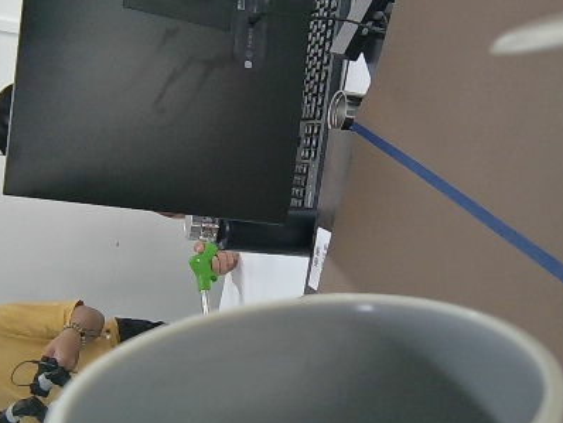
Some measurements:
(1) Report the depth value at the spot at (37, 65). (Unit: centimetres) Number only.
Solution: 66.5
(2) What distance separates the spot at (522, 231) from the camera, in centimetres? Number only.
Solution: 44.5
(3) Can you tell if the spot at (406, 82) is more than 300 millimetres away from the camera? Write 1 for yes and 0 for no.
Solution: 1
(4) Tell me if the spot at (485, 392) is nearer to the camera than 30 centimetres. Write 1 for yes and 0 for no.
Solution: 1
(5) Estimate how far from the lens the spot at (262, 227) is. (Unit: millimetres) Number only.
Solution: 873
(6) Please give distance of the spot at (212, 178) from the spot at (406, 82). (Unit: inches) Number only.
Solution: 9.7
